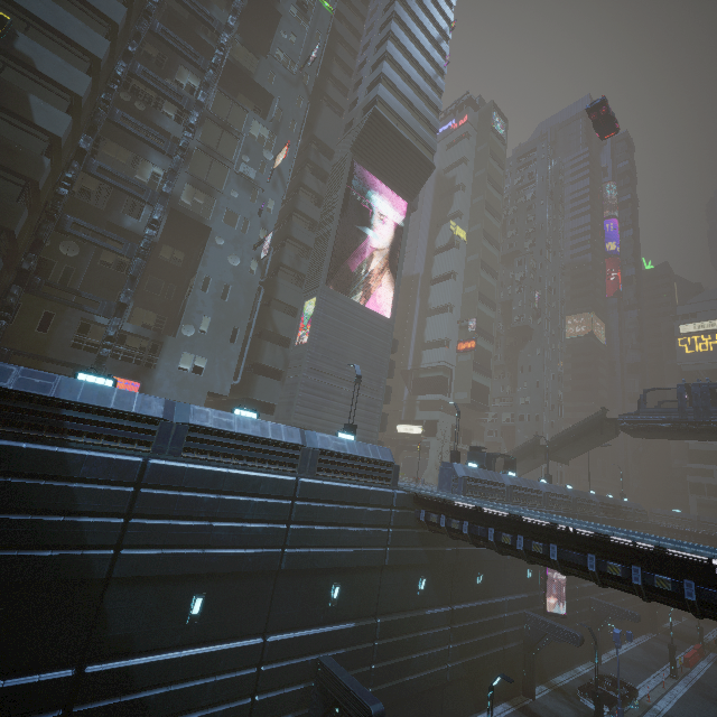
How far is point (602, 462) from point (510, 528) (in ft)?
261

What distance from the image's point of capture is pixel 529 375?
65.2 m

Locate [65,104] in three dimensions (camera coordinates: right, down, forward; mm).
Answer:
(-16484, -14278, 20172)

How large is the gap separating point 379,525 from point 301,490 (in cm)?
518

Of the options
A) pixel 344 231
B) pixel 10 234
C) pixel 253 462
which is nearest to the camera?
pixel 253 462

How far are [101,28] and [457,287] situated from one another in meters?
50.4

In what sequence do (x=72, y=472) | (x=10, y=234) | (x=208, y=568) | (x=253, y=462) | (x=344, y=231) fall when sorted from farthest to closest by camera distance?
(x=344, y=231)
(x=10, y=234)
(x=253, y=462)
(x=208, y=568)
(x=72, y=472)

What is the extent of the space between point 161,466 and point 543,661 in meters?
31.5

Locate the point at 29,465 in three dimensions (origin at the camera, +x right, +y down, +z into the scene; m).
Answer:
(-9.44, 3.07, 10.30)

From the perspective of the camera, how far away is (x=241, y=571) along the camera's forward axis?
13664 millimetres

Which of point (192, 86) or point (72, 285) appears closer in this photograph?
point (72, 285)

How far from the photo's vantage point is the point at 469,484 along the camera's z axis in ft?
80.3

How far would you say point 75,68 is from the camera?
20391 millimetres

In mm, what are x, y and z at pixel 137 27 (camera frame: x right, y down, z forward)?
(-14523, -21730, 23531)

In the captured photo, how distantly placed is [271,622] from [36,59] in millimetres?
30428

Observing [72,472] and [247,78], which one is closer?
[72,472]

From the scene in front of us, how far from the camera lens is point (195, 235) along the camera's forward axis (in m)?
28.8

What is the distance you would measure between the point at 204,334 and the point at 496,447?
58.6m

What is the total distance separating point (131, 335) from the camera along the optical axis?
23938 mm

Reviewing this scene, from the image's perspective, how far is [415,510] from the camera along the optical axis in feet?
65.0

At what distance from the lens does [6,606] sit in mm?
9820

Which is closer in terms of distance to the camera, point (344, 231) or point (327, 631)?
point (327, 631)

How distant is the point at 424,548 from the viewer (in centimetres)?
2003
